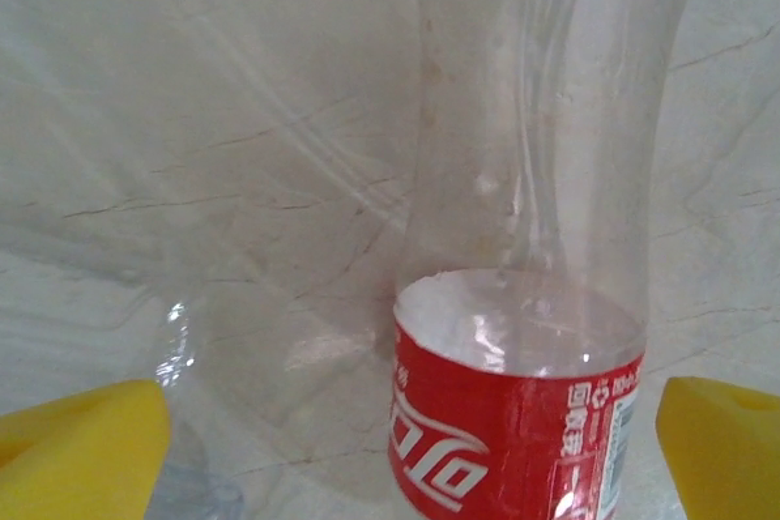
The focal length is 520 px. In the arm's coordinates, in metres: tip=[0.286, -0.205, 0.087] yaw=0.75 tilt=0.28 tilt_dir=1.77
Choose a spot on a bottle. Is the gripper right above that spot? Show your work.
Bottle: at (520, 421)
Where the gripper would land: (389, 324)
Gap right in the picture ≈ 0.024 m
Gap up in the picture ≈ -0.012 m
Picture right, in the arm's axes = (cos(yaw), sin(yaw)) = (cos(0.75), sin(0.75)) = (0.732, 0.682)
Picture up, in the arm's axes = (-sin(yaw), cos(yaw)) = (-0.682, 0.732)
Move = gap right · picture right + gap up · picture up = 0.024 · (0.732, 0.682) + (-0.012) · (-0.682, 0.732) = (0.026, 0.008) m
Goal = tip + move = (0.286, -0.205) + (0.026, 0.008) = (0.312, -0.197) m
Distance to move = √(0.026² + 0.008²) = 0.027 m
Lined up (within 0.02 m)? 0.027 ≥ 0.02, so no
